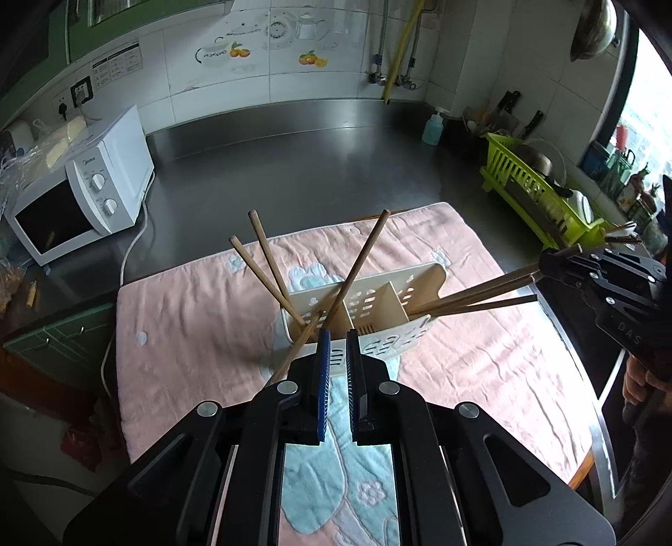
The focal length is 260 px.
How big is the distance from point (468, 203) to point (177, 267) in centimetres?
75.2

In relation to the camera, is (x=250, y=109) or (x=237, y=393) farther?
(x=250, y=109)

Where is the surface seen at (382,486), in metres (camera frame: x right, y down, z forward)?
(0.060, 0.292, 0.258)

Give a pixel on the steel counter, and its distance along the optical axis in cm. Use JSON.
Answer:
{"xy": [315, 160], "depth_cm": 71.3}

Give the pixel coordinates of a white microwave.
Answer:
(84, 189)

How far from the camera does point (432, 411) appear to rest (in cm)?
7.2

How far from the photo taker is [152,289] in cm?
39.7

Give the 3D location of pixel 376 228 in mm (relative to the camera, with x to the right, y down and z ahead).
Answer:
(37, -41, 244)

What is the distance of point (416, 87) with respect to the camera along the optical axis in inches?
31.69

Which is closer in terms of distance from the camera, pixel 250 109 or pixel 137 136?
pixel 137 136

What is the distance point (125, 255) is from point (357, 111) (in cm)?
90.1

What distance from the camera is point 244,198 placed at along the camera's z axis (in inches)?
22.94

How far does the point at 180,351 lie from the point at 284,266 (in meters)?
0.235

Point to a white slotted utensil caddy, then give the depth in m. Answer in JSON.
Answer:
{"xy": [378, 305], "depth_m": 0.338}

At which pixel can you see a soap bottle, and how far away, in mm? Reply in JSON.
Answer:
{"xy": [433, 126], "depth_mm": 835}

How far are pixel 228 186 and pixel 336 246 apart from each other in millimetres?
352

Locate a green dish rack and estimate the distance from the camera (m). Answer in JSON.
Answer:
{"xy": [529, 189], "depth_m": 0.561}

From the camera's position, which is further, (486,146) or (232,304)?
(486,146)

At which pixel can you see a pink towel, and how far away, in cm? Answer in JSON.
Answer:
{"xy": [189, 315], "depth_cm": 37.9}

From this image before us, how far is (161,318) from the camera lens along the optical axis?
366 millimetres

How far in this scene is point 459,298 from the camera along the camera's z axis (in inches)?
11.15

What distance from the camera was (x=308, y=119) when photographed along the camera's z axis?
0.818m

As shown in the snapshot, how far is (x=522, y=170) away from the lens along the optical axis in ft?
1.835
